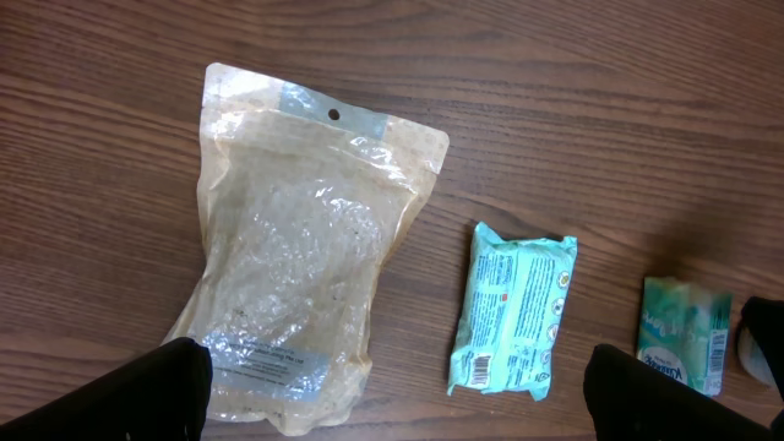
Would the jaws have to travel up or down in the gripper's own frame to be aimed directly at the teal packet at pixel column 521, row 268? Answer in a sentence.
It's down.
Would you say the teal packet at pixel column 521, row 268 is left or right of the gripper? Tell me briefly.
Going by the photo, right.
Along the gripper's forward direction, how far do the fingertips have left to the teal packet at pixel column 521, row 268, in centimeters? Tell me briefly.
16 centimetres in the pointing direction.
